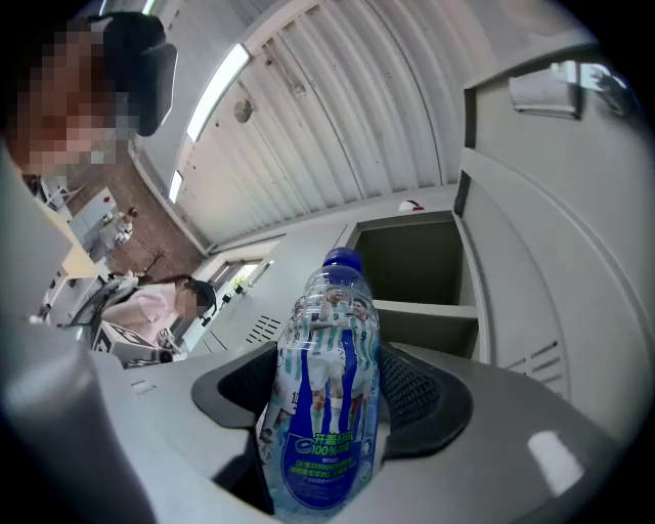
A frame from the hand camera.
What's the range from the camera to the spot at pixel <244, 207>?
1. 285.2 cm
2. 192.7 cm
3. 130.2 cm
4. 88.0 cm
2
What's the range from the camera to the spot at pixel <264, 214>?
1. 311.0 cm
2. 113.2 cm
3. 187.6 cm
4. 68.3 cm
3
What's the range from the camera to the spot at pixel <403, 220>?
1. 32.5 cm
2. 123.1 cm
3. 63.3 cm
1
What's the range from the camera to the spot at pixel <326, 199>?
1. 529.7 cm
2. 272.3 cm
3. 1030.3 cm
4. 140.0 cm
4
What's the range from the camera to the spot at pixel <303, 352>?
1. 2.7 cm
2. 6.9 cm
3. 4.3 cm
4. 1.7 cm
2
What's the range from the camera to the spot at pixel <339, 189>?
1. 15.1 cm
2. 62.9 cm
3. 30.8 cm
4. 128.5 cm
4
